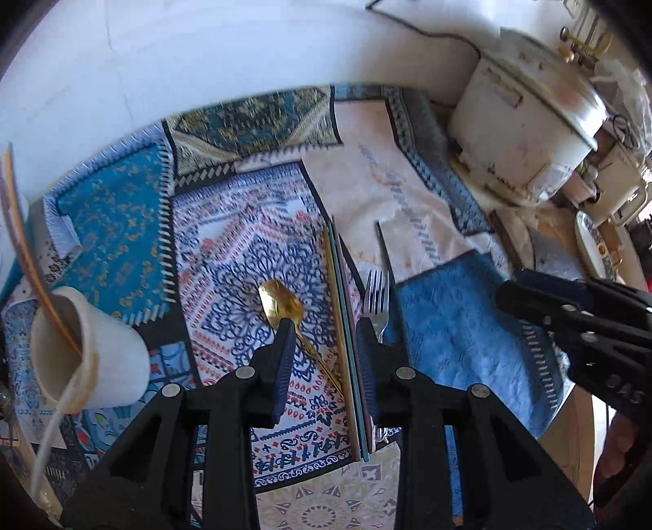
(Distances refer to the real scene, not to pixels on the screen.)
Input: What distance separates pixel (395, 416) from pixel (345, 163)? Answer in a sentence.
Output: It comes to 30.7 cm.
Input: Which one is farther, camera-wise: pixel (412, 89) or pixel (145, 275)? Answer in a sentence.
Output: That would be pixel (412, 89).
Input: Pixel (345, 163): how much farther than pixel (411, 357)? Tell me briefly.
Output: 9.7 cm more distance.
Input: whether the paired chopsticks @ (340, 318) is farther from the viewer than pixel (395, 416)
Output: yes
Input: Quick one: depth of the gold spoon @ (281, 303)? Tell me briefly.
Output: Roughly 20.8 cm from the viewpoint.
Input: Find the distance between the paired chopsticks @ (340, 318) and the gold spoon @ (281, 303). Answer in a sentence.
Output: That's roughly 5.3 cm.
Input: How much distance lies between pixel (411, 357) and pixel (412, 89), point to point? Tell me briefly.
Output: Looks like 41.1 cm.
